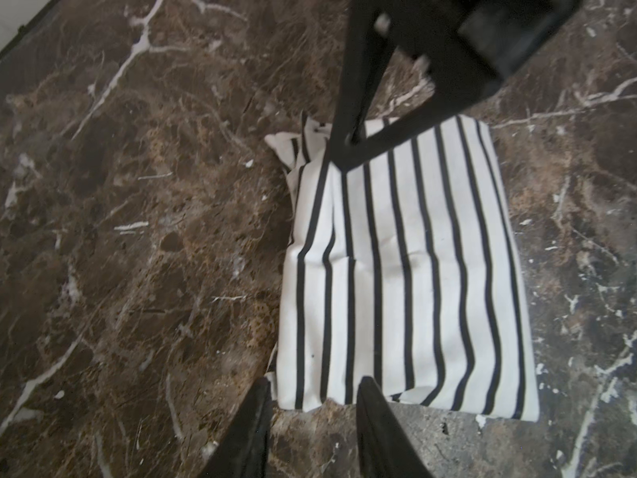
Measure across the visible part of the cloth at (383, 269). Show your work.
Actual size ≈ 17.8 cm
Opposite edges: (283, 274), (519, 263)
Size in the image = sqrt((519 - 283)^2 + (274 - 263)^2) = 236 px
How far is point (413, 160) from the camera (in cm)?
20.8
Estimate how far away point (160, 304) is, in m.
0.201
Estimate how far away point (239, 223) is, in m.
0.214
